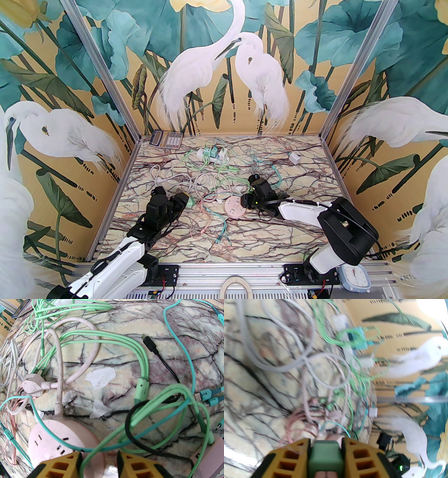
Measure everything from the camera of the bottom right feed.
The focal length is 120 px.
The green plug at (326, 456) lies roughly 1.0 inches from the fingertips.
